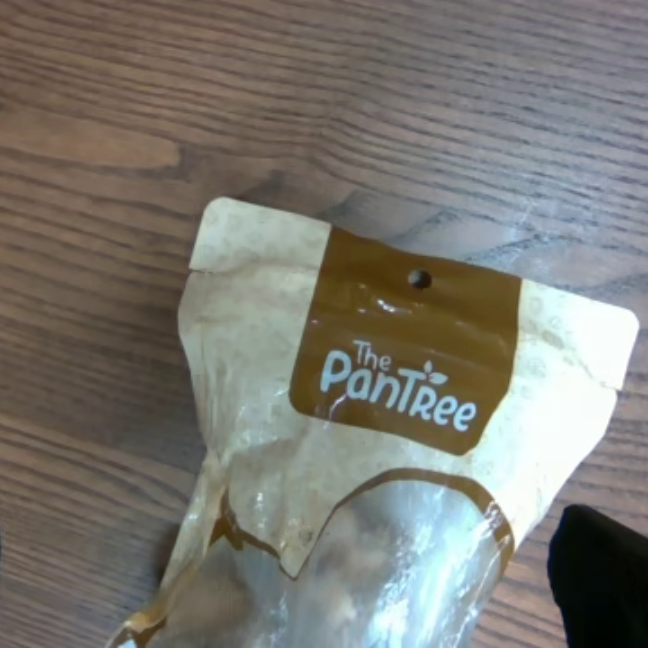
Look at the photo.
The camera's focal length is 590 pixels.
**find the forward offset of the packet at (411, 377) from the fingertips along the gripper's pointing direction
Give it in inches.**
3 in

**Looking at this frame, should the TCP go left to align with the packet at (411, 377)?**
no

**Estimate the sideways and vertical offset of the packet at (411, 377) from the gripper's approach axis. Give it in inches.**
right: 2 in; down: 1 in

